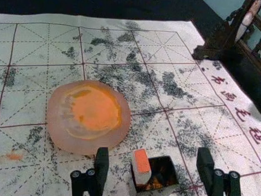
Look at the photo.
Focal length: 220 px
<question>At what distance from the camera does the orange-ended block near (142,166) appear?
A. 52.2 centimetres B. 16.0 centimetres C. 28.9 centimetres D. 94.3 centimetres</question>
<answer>B</answer>
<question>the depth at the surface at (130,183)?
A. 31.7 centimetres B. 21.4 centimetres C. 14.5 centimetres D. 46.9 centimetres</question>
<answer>B</answer>
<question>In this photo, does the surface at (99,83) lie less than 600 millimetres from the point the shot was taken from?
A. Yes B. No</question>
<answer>A</answer>
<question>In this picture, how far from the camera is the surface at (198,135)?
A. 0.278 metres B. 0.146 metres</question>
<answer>A</answer>
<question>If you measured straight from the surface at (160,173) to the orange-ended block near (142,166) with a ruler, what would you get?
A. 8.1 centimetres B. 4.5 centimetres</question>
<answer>B</answer>
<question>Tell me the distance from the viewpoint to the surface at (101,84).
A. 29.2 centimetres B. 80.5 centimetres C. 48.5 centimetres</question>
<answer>A</answer>
